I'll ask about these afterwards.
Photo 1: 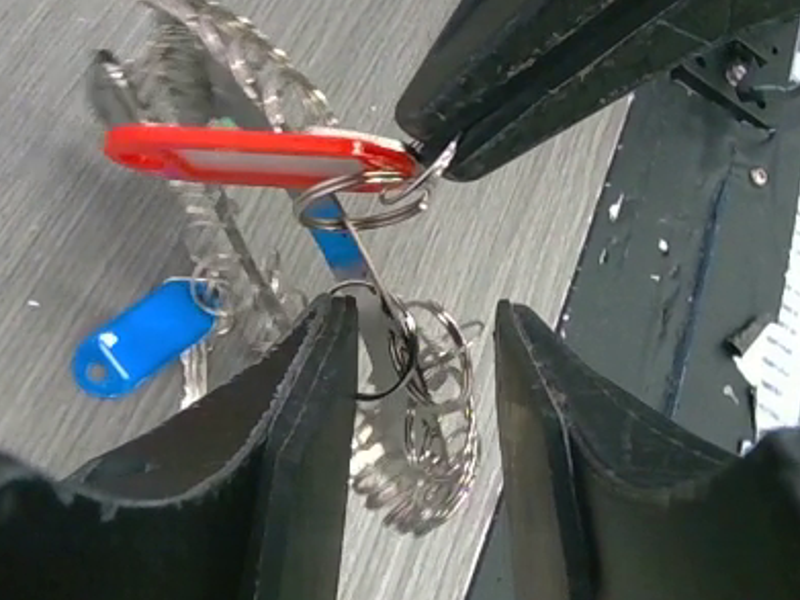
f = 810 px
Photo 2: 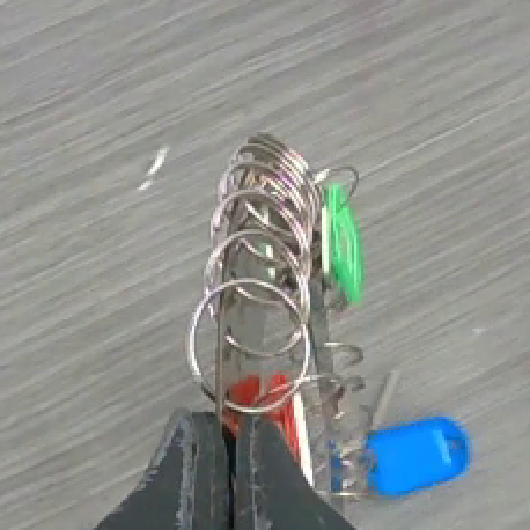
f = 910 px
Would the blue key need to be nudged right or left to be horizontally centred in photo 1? Right.
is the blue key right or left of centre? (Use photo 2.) Right.
